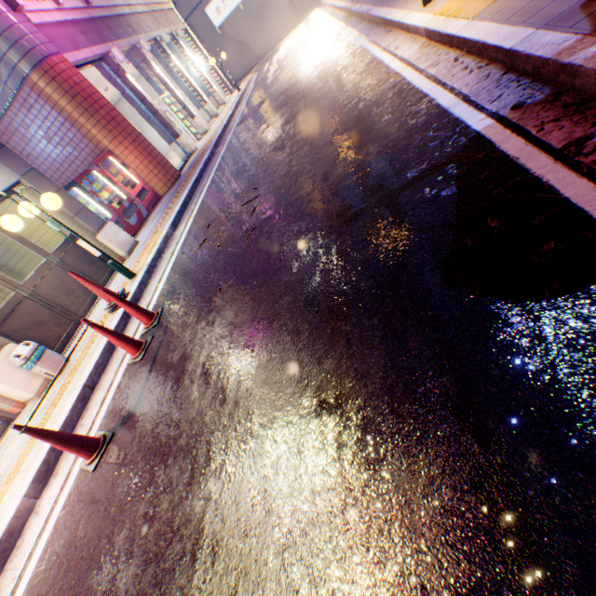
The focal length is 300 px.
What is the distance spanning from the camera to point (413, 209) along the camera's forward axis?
8.38 feet

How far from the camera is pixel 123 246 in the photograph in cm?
796

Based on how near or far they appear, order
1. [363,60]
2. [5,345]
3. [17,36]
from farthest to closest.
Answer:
[17,36] → [363,60] → [5,345]

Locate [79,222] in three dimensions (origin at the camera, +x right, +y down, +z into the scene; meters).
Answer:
(-5.37, -1.87, 7.32)

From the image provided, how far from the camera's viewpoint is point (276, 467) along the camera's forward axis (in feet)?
6.22

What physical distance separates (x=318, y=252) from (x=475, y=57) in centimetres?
296

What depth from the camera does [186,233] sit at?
675cm

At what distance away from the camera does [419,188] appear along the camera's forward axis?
8.79 ft

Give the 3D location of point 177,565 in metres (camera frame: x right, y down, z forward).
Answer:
(-0.77, 1.71, 1.90)

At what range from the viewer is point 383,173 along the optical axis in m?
3.20

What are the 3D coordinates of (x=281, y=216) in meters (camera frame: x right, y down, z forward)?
(-0.23, -1.13, 4.14)

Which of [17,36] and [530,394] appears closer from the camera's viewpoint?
[530,394]

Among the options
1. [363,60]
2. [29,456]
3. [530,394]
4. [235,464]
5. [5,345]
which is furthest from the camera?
[363,60]

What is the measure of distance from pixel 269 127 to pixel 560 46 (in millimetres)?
6997

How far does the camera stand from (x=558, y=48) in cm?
232

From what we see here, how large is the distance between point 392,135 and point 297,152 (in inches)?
88.4

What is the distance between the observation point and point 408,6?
589 centimetres

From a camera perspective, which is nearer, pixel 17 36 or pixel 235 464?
pixel 235 464

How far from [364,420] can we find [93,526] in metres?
2.71

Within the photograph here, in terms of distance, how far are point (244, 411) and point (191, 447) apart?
1.94 feet

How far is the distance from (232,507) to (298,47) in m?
19.7

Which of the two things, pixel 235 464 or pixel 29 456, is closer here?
pixel 235 464

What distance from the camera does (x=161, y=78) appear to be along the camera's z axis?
13844 millimetres
